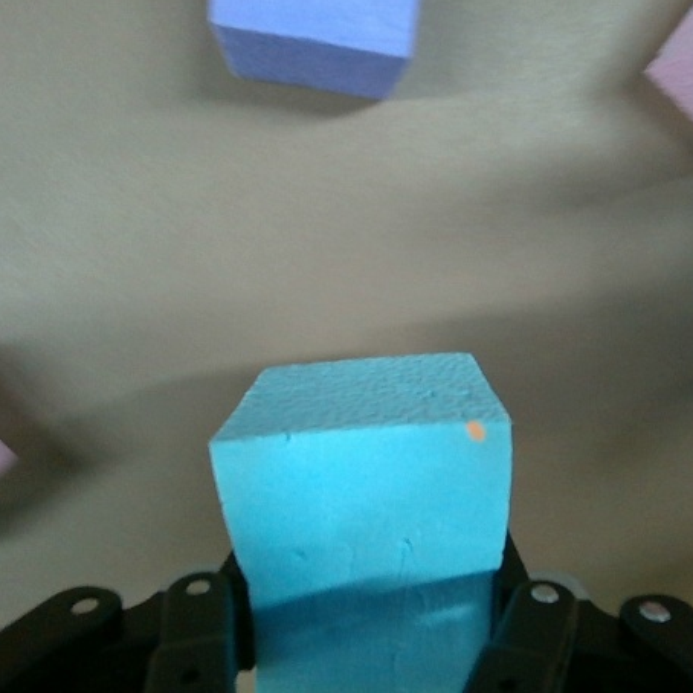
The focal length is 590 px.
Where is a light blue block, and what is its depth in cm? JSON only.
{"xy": [327, 25], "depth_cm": 17.1}
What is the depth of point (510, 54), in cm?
23.8
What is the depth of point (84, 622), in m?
0.105
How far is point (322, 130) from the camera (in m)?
0.232
